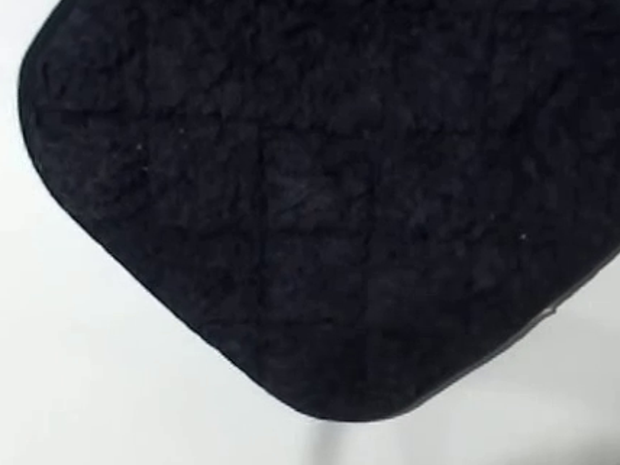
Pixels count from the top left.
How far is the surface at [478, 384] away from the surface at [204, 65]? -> Roughly 13.4 cm.
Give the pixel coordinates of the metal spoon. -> No metal spoon visible.
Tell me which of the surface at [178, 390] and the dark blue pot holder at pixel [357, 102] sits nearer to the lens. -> The dark blue pot holder at pixel [357, 102].
